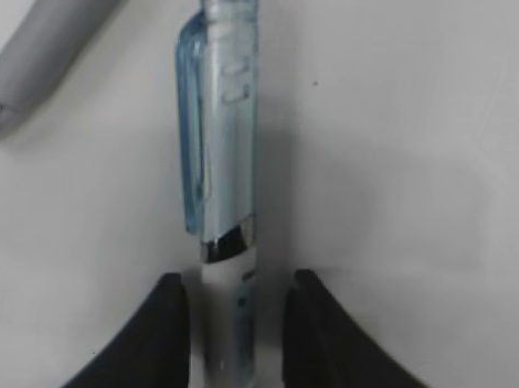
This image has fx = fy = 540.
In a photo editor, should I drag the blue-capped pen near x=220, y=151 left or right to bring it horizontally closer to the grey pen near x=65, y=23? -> Left.
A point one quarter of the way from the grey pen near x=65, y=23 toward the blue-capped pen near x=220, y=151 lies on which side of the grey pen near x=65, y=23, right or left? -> Right.
